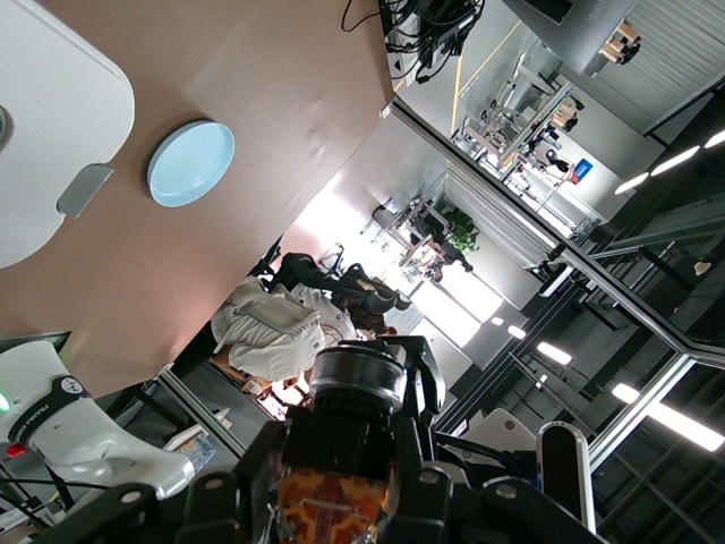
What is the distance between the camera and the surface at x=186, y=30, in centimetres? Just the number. 61.5
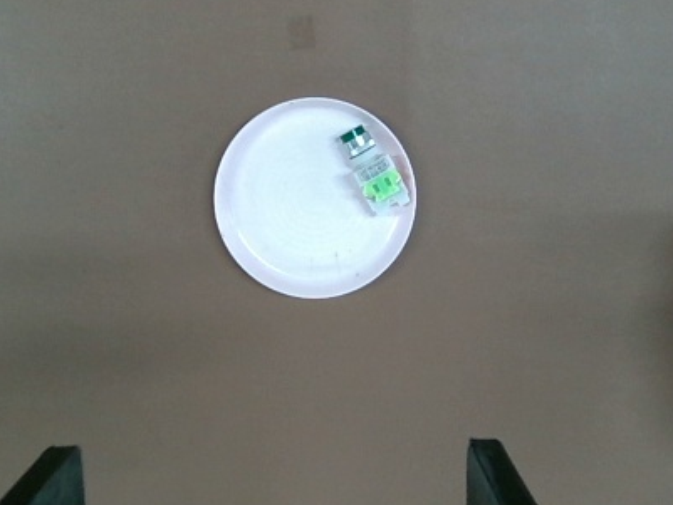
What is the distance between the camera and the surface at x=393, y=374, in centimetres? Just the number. 64.5
